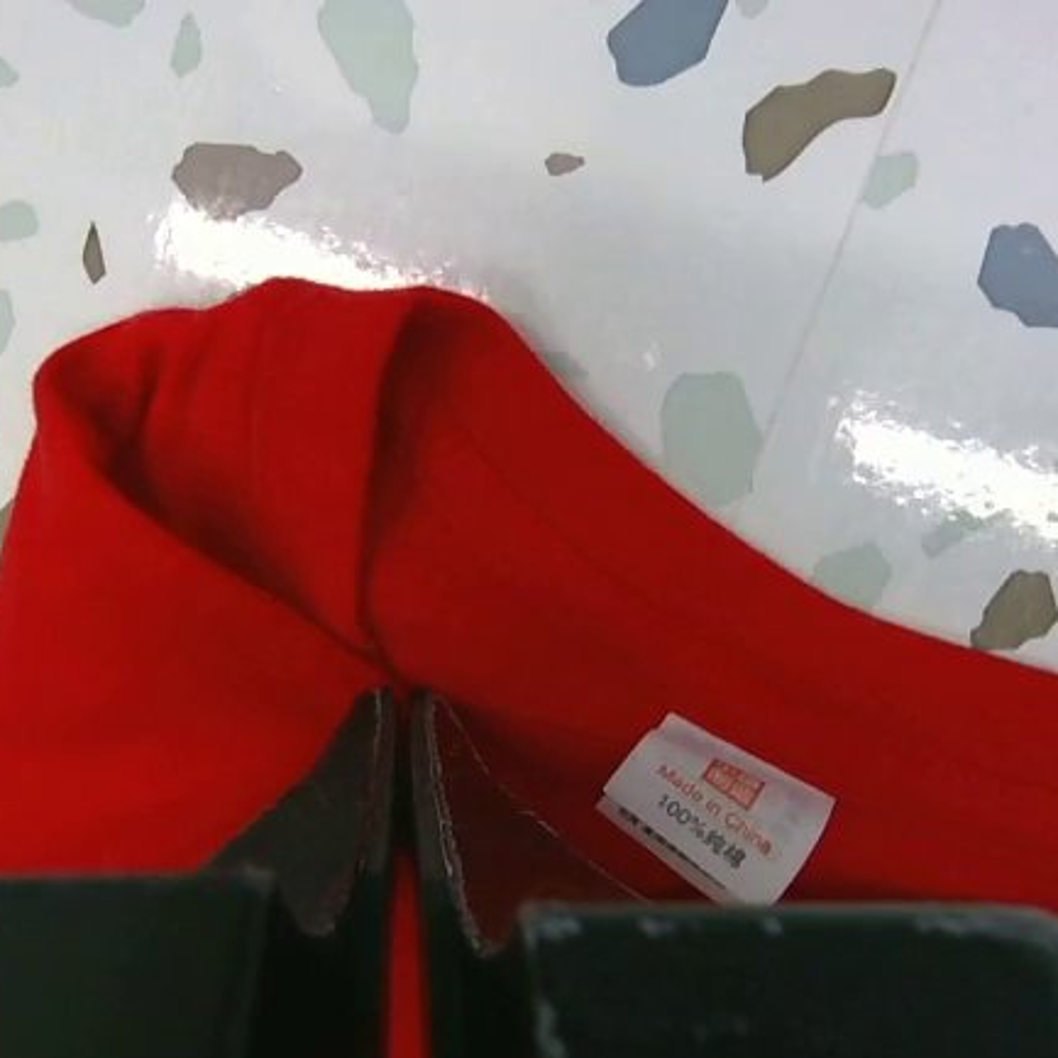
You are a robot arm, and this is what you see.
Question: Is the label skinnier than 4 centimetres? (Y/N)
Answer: Y

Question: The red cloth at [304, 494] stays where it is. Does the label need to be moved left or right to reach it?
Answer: left

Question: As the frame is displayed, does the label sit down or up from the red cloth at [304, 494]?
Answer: down

